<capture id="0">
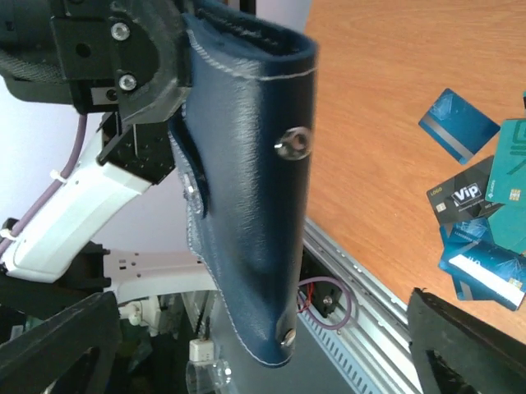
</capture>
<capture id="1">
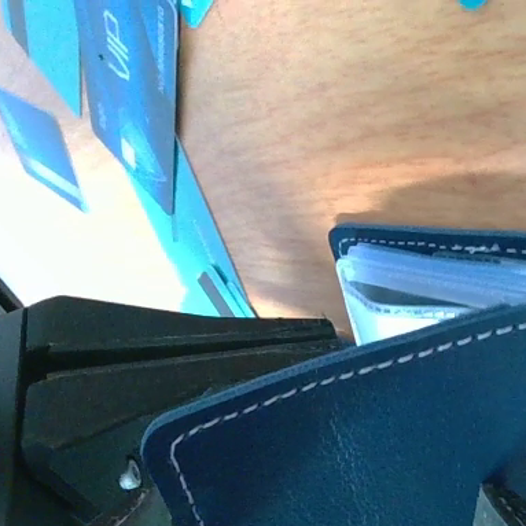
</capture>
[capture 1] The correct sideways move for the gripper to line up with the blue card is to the left.
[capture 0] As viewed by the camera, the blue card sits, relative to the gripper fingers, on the right.
